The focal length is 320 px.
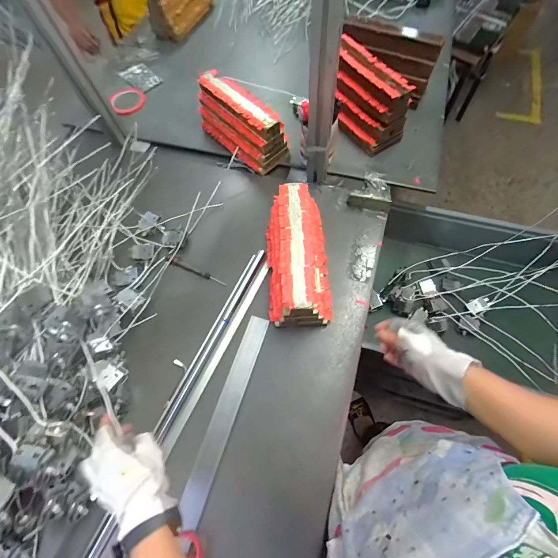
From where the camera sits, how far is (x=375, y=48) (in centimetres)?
78.9

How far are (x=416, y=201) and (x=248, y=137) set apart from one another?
1.466 feet

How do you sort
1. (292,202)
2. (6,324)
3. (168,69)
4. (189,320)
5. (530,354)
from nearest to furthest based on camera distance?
1. (6,324)
2. (292,202)
3. (189,320)
4. (530,354)
5. (168,69)

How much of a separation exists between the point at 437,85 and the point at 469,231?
0.385m

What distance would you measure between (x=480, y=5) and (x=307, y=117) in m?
1.363

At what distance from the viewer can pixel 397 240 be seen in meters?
0.938

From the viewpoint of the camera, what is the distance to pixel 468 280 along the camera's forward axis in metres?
0.823

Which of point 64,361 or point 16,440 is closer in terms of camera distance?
point 16,440

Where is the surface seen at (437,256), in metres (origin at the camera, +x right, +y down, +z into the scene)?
(0.430, -0.060, 0.862)

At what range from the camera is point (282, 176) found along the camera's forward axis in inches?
30.38

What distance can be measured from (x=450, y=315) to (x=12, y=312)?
0.882 meters

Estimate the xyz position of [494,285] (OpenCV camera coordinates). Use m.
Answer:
(0.534, 0.016, 0.789)

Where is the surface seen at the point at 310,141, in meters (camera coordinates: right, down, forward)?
(0.062, -0.276, 0.638)

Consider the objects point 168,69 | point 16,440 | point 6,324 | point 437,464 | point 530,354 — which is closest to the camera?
point 437,464

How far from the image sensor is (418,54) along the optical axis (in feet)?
2.455

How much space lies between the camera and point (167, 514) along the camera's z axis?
0.367 metres

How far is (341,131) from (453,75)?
103.8 cm

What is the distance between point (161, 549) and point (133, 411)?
269mm

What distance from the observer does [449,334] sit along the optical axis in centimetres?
78.3

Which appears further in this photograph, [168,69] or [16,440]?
[168,69]

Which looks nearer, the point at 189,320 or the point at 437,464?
the point at 437,464

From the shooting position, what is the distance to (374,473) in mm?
468

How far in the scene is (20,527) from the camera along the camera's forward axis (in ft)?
1.401
